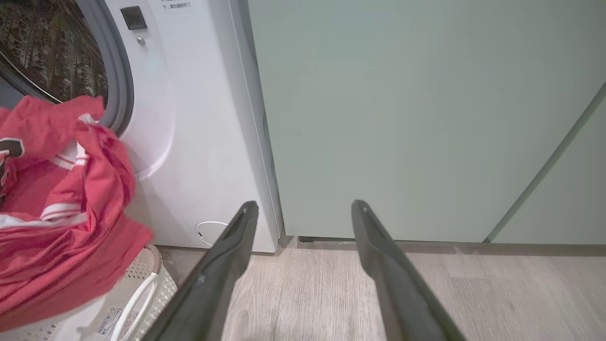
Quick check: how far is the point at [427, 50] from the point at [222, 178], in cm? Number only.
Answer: 33.7
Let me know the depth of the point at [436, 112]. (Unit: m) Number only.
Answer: 0.297
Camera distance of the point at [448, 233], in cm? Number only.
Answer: 46.9
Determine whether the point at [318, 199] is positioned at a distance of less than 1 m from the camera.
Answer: Yes
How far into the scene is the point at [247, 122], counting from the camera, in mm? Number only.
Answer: 325
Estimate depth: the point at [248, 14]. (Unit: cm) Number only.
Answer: 24.9
